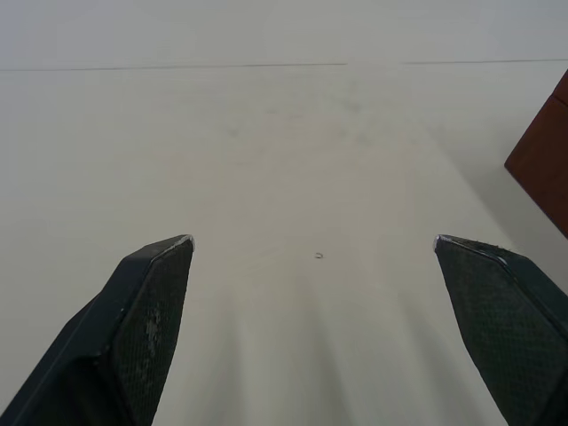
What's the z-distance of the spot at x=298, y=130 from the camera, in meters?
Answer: 0.241 meters
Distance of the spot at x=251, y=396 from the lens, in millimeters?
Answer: 135 millimeters
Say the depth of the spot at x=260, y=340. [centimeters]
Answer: 15.0 centimeters
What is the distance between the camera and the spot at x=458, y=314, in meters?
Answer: 0.088 meters
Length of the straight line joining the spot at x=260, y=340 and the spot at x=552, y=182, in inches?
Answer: 7.1 inches
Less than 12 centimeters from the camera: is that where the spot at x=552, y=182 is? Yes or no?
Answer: no
